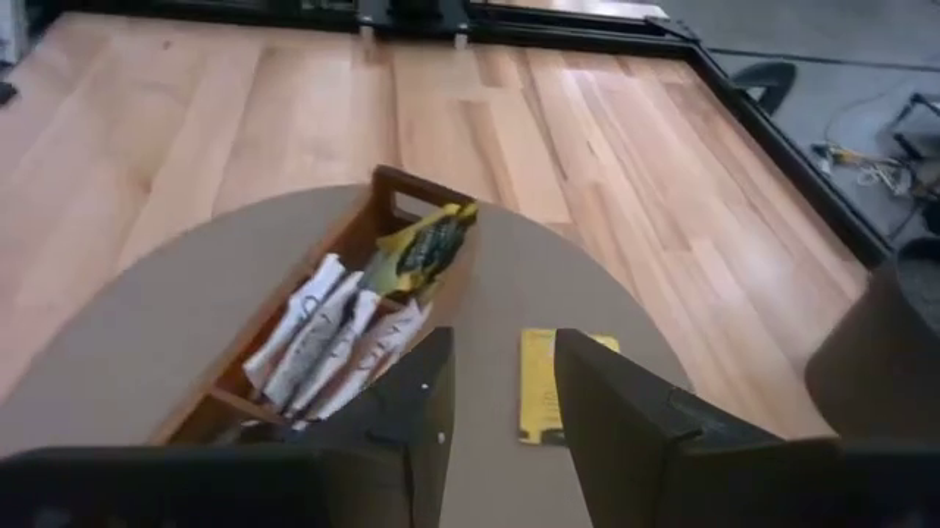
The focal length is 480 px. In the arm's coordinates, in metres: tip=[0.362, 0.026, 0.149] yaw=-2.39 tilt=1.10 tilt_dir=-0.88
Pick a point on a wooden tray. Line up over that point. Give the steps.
Wooden tray: pixel (216, 404)
Going straight down, the gripper lands at: (443, 527)
Offset right in the picture ≈ -0.103 m
Offset up in the picture ≈ 0.032 m
Picture right, in the arm's axes = (cos(yaw), sin(yaw)) = (cos(-2.39), sin(-2.39)) = (-0.731, -0.683)
Picture up, in the arm's axes = (-sin(yaw), cos(yaw)) = (0.683, -0.731)
Move = offset right × picture right + offset up × picture up = -0.103 × (-0.731, -0.683) + 0.032 × (0.683, -0.731) = (0.097, 0.047) m
Goal = tip + move = (0.362, 0.026) + (0.097, 0.047) = (0.459, 0.073) m
Length of the move = √(0.097² + 0.047²) = 0.108 m
Lined up to begin with (within 0.02 m)? 0.108 ≥ 0.02, so no
